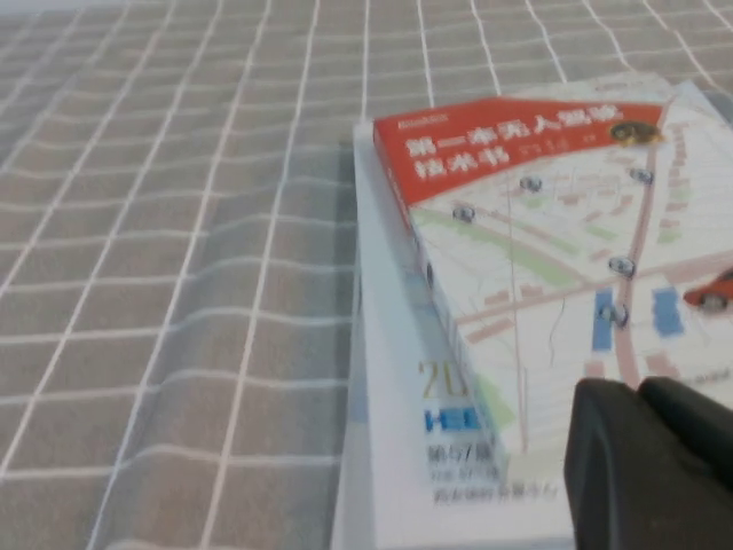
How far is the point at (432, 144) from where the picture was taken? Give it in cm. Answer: 37.4 cm.
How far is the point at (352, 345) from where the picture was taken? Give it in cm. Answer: 31.4 cm.
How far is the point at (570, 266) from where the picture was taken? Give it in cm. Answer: 29.0 cm.
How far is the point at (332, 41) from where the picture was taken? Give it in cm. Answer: 58.9 cm.
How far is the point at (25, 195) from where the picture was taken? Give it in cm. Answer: 44.0 cm.
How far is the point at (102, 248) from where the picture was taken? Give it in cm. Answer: 39.0 cm.
